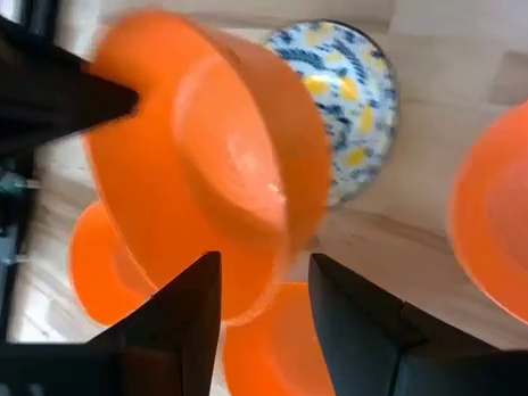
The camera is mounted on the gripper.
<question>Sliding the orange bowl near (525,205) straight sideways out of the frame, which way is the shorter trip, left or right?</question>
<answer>right</answer>
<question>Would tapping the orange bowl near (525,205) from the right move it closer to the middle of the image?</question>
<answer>yes</answer>
